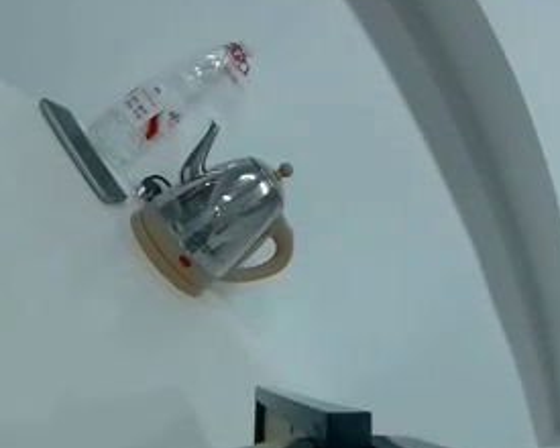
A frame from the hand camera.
[request] What's the camera depth reading for pixel 182,231?
A) 76 centimetres
B) 24 centimetres
C) 13 centimetres
D) 42 centimetres
[reply] D)
[request] Quick check: how far is pixel 249,345 from pixel 76,184?
A) 79 centimetres
B) 37 centimetres
[reply] B)
[request] Estimate the distance between the camera and pixel 412,373.
A) 68 centimetres
B) 38 centimetres
[reply] A)
[request] Check whether pixel 253,357 lies at a greater depth than pixel 76,184.
A) Yes
B) No
[reply] A)
[request] Find the depth of pixel 249,345.
A) 53 centimetres
B) 29 centimetres
[reply] A)
[request] If I'm looking through this camera, how far away is pixel 558,359?
A) 132 centimetres
B) 249 centimetres
C) 37 centimetres
D) 70 centimetres
[reply] D)
[request] How much is the distance from pixel 412,373 to pixel 556,263?
A) 14 centimetres
B) 26 centimetres
C) 49 centimetres
D) 90 centimetres
[reply] C)
[request] Check whether the distance from the camera to pixel 556,263 exceeds 100 centimetres.
A) Yes
B) No
[reply] B)
